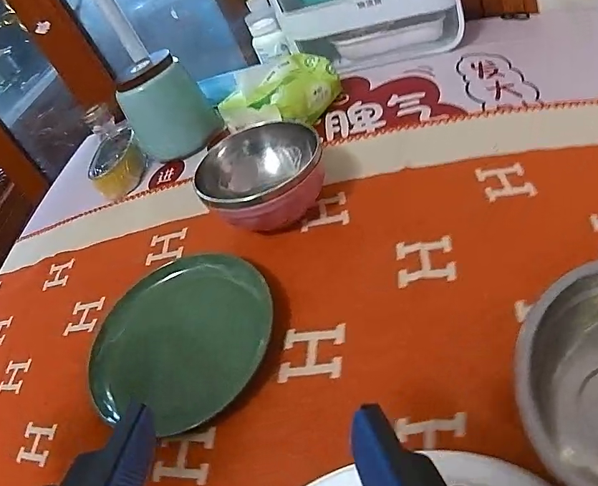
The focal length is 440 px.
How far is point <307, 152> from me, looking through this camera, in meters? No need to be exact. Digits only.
0.39
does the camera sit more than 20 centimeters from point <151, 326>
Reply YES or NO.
YES
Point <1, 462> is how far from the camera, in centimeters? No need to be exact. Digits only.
32
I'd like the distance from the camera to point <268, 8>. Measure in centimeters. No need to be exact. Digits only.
63
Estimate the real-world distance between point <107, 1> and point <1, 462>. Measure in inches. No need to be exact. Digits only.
26
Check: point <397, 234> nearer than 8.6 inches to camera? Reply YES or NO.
NO
